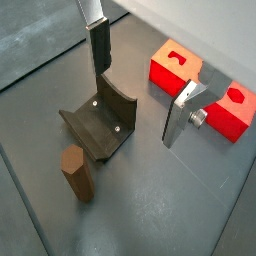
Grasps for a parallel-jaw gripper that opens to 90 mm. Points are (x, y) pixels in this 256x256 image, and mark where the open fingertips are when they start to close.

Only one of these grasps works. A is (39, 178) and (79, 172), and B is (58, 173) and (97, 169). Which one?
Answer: B

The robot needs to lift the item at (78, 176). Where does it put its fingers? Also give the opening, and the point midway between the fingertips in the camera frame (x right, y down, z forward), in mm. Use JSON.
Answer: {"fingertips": [[59, 186], [94, 158]], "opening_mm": 55, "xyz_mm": [-69, 48, 226]}

